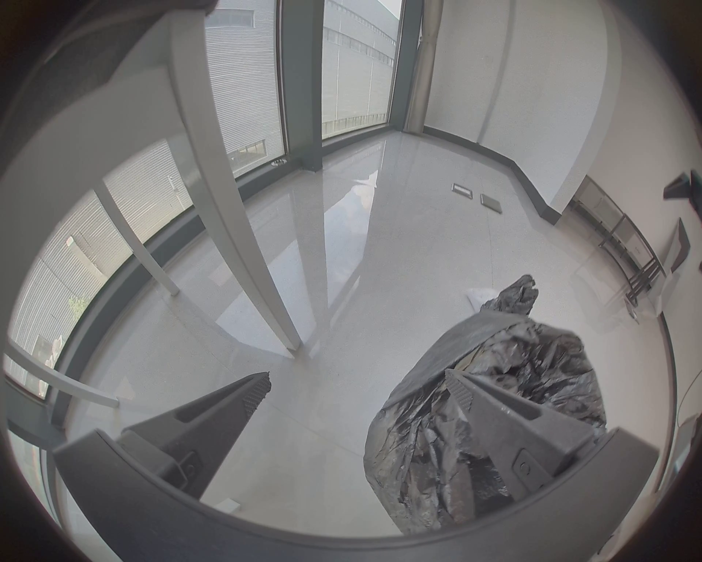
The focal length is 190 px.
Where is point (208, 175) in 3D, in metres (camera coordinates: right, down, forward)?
(-0.087, -0.064, 0.088)

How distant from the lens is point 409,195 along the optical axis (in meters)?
0.722

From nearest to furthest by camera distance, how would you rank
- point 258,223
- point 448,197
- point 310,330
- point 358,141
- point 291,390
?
1. point 291,390
2. point 310,330
3. point 258,223
4. point 448,197
5. point 358,141

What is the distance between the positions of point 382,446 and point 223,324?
38.9 centimetres

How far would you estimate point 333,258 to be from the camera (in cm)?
48.7

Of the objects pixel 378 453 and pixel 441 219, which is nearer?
pixel 378 453

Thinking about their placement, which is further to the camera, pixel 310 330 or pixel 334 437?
pixel 310 330

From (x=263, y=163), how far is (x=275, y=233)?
440 millimetres

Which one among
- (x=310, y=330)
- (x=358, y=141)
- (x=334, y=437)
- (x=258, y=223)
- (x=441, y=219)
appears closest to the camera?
(x=334, y=437)

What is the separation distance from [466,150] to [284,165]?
1809mm

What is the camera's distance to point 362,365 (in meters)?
0.338

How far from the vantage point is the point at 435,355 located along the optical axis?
0.160 meters

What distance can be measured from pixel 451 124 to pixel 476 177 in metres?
1.104

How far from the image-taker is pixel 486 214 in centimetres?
71.0

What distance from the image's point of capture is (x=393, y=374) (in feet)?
1.083

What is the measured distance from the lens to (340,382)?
31.7 cm

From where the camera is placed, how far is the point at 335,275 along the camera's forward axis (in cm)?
45.6

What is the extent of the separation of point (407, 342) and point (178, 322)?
52.5cm

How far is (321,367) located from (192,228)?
578 millimetres

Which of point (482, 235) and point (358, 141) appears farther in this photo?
point (358, 141)

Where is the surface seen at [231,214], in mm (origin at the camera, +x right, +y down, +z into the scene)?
(-88, -49, 119)

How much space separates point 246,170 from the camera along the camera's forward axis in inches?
25.42

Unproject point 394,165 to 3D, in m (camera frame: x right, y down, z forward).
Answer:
(0.234, -0.636, 0.920)
